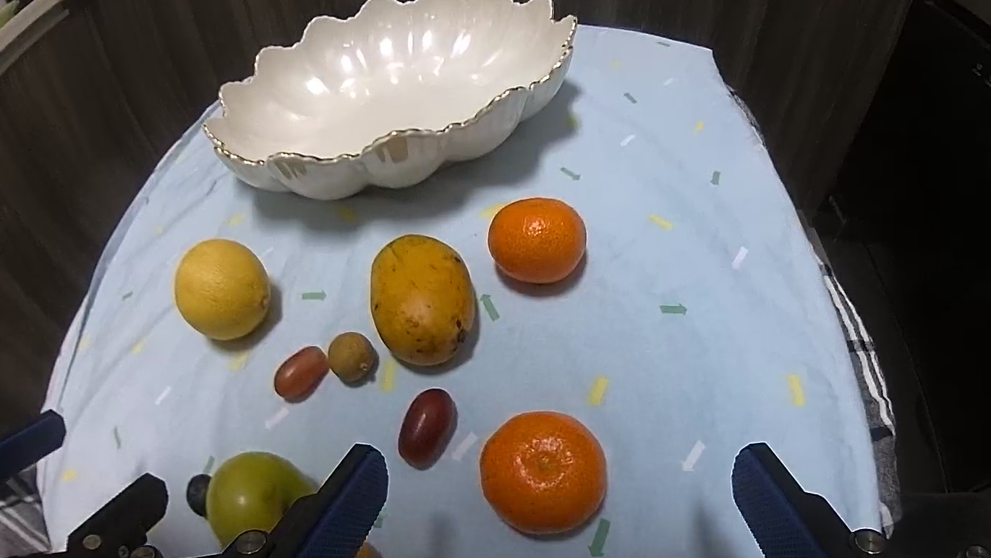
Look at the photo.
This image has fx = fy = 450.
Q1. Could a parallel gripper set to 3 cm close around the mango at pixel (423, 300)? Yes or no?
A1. no

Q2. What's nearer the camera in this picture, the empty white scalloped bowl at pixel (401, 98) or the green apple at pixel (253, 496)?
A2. the green apple

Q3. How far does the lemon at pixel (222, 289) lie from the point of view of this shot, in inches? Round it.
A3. 7 in

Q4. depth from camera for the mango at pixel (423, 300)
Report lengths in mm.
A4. 182 mm

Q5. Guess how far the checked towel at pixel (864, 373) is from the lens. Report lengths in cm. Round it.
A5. 20 cm

